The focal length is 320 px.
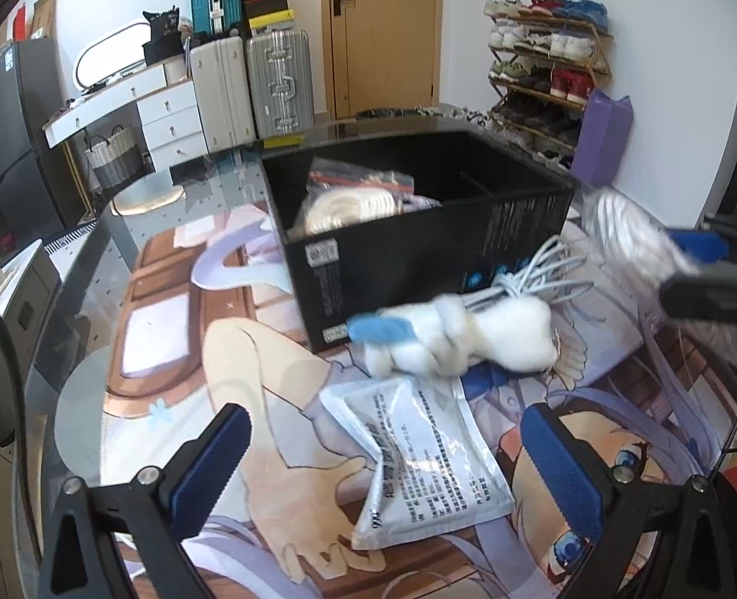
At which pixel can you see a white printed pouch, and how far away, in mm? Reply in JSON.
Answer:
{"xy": [426, 462], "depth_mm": 121}

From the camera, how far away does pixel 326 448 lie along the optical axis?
0.14 metres

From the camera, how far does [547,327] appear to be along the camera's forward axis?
136mm

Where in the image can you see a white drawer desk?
[142,110]

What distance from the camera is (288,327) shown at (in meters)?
0.19

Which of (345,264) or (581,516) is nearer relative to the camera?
(581,516)

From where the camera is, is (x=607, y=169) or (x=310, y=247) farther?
(x=607, y=169)

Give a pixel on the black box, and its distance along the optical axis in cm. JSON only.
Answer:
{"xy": [420, 257], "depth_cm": 15.7}

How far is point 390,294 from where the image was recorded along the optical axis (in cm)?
16.6

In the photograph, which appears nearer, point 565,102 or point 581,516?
point 581,516

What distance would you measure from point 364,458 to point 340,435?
0.62 inches

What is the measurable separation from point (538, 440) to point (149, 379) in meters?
0.20

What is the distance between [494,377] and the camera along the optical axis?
0.515 ft

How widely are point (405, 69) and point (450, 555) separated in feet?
8.97

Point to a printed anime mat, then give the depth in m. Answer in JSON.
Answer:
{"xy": [263, 383], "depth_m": 0.161}

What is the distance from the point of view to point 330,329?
0.16 m

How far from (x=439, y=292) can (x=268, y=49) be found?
180.5 cm

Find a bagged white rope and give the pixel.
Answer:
[347,210]

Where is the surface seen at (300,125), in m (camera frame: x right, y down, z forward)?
(-0.405, -1.005, 1.649)

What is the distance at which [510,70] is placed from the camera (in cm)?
129.1

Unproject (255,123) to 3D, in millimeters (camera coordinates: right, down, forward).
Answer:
(-665, -1023, 1593)

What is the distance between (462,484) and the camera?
0.364ft

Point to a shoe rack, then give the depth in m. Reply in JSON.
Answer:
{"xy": [546, 68], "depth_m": 1.159}
